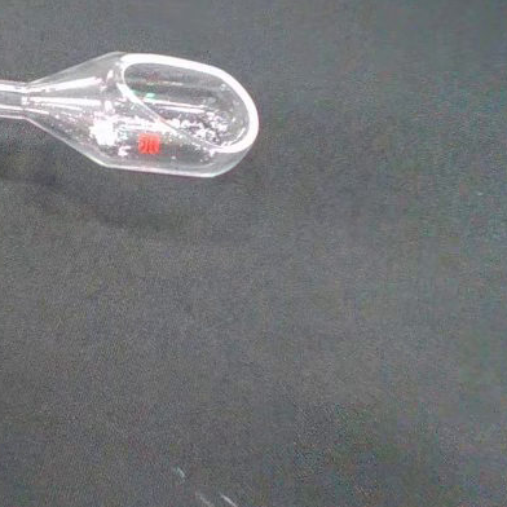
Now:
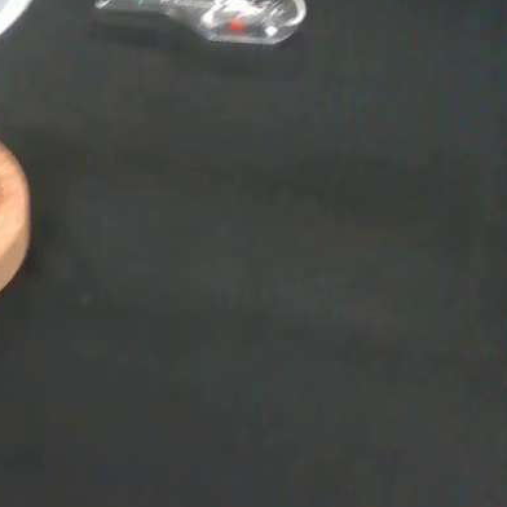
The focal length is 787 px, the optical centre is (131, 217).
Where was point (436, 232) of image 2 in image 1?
out of view
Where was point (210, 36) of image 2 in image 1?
[103, 160]
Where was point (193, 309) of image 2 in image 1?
out of view
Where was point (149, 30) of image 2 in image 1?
[3, 146]
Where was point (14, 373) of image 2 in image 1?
out of view
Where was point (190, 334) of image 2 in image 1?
out of view
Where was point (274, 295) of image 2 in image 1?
out of view
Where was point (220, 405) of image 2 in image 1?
out of view
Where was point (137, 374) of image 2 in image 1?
out of view
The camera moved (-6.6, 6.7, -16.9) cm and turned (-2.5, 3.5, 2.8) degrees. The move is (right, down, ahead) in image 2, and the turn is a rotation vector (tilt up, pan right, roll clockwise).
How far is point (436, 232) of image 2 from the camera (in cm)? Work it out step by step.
In image 1: out of view, so can't triangulate
Depth ≈ 37.4 cm
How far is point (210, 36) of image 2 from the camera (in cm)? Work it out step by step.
In image 1: (103, 160)
Lens distortion: small
Corrected for the turn = (103, 160) rotated by (2.5, -3.5, -2.8) degrees = (51, 128)
Parallax in x = 51 − 210 = -159 px
Pixels from centre = 51 − 131 = -80 px
Depth = (focal length × move right − pixels from centre × move ahead) ÷ parallax = (787 × (-6.6) − (-80) × (-16.9)) ÷ (-159) = (-5194.2 − 1352) ÷ (-159) = -6546.2 ÷ (-159) = 41.2 cm
